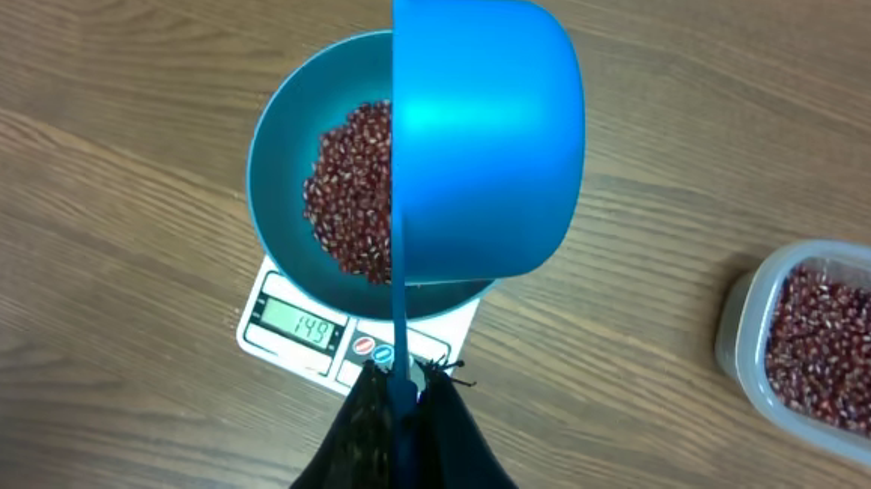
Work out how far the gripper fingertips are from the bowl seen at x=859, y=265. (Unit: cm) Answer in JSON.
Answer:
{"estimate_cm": 33.4}
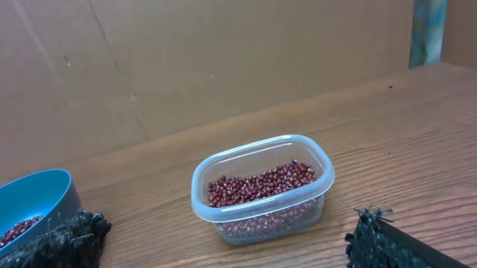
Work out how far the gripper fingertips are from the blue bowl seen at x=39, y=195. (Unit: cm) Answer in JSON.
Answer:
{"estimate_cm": 40.4}
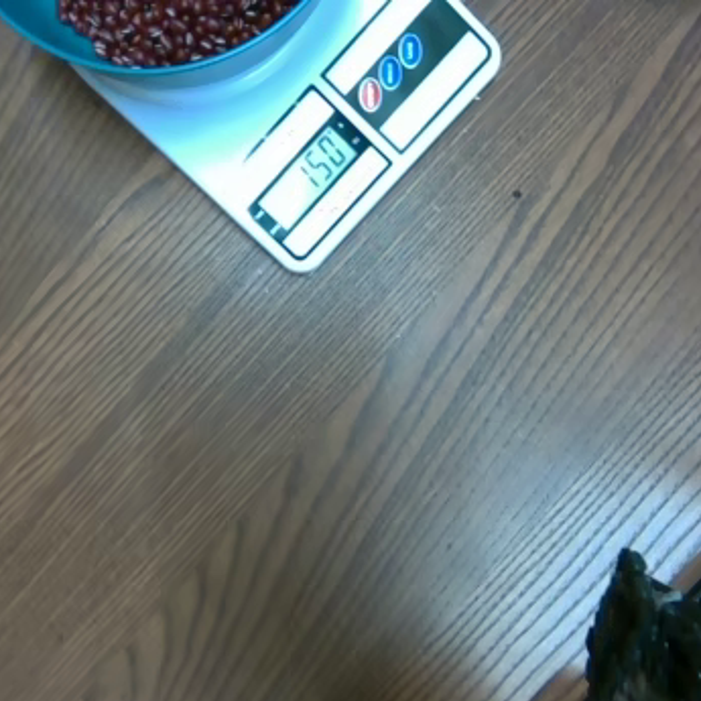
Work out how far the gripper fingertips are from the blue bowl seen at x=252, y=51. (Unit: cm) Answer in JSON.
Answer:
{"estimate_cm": 23.8}
